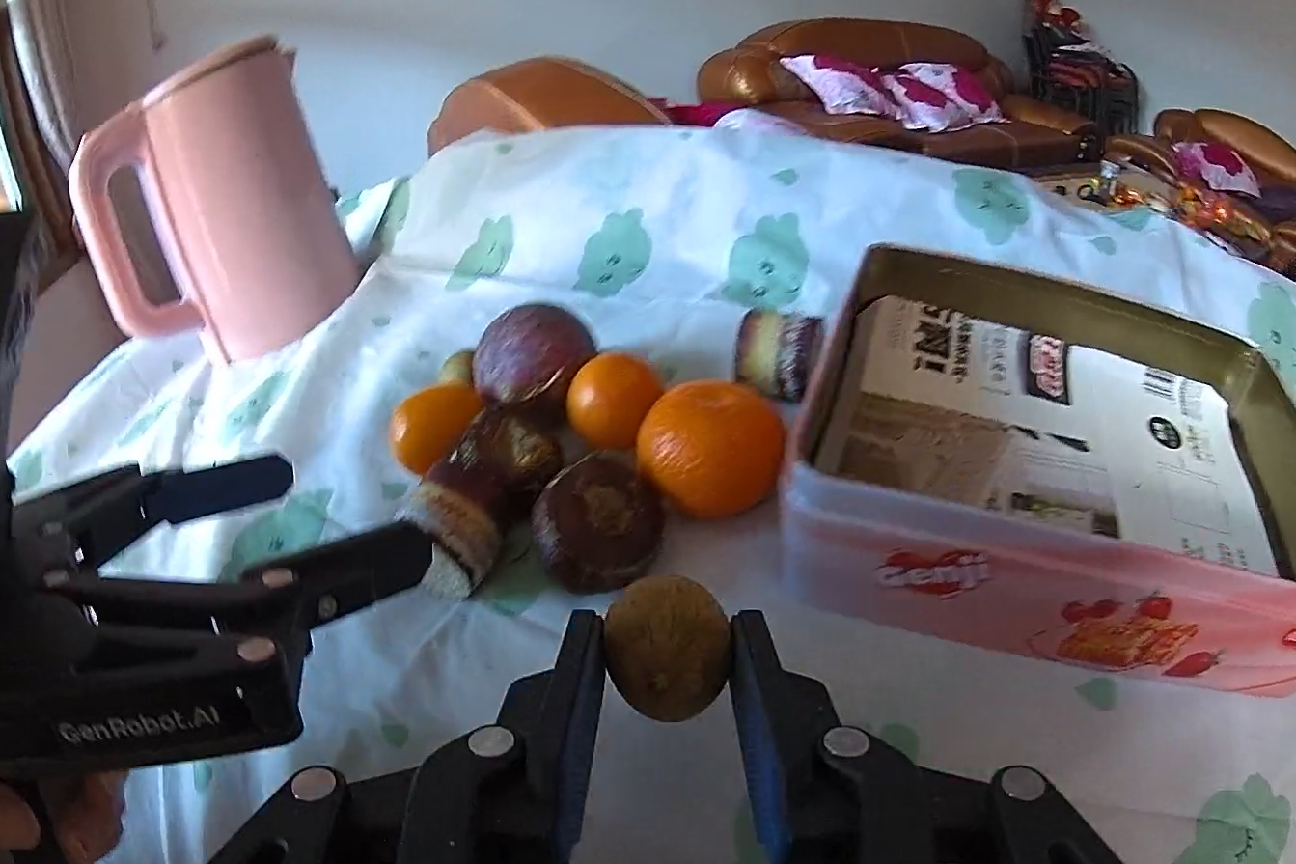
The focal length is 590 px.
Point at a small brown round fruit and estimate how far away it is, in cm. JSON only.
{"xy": [667, 627], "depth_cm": 10.9}
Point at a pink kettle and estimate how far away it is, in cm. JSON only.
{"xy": [217, 144], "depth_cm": 25.1}
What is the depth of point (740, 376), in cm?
22.3
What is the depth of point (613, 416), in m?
0.198
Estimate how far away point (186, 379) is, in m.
0.337
